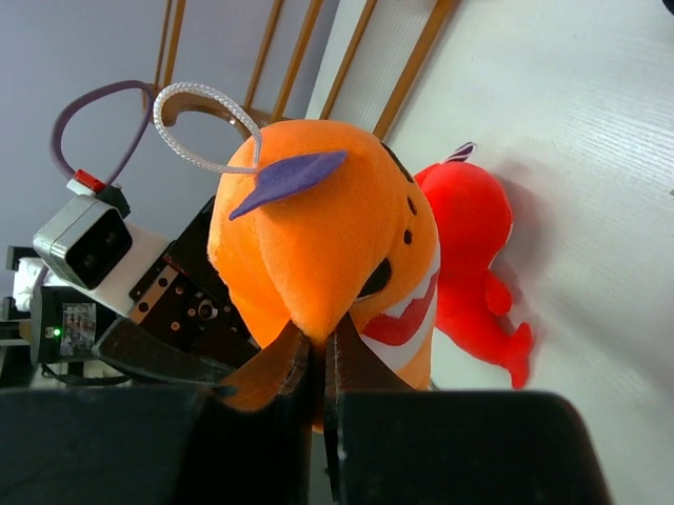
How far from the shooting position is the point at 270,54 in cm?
67.1

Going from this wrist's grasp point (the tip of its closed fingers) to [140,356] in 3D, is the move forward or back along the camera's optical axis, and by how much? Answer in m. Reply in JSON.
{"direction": "forward", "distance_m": 0.077}

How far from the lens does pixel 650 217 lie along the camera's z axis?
0.311 m

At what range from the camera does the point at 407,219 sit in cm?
14.6

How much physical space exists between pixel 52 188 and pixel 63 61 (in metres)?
0.226

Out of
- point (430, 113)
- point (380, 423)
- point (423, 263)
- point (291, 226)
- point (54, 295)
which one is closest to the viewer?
point (380, 423)

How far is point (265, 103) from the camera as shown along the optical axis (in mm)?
661

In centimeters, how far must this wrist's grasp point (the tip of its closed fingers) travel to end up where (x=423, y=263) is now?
4.0

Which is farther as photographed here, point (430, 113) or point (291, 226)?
point (430, 113)

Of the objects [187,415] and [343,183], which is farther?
[343,183]

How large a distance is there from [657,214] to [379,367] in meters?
0.324

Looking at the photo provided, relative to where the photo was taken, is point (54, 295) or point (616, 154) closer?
point (54, 295)

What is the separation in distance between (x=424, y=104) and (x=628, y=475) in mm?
436

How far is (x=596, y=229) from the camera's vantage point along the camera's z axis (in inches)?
13.53

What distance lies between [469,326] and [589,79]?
243 mm

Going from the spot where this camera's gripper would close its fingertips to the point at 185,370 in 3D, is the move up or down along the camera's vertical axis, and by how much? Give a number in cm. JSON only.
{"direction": "down", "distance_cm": 4.5}

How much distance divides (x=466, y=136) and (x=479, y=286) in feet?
0.596

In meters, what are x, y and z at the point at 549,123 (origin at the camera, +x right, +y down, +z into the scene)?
(0.196, -0.123, 0.385)

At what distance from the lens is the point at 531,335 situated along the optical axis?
377mm

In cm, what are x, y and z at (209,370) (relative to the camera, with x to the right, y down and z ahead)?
(-7.3, 6.4, 23.2)

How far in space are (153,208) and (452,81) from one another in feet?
2.089

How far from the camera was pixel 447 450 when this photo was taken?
31mm

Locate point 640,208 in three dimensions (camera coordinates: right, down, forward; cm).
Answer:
(23.2, -3.6, 31.7)

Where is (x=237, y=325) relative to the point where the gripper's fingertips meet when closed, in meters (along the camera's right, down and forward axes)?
(-0.067, 0.030, 0.146)

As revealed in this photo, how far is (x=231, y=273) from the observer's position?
0.465ft

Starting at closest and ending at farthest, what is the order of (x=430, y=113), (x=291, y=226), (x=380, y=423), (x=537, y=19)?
(x=380, y=423) → (x=291, y=226) → (x=537, y=19) → (x=430, y=113)

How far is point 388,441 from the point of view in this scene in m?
0.031
